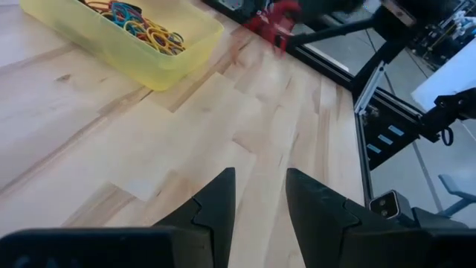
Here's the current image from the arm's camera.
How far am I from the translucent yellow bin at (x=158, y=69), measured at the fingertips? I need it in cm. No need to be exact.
~26 cm
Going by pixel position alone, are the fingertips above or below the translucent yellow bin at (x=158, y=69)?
below
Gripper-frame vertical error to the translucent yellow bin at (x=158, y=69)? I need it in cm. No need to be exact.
3 cm up
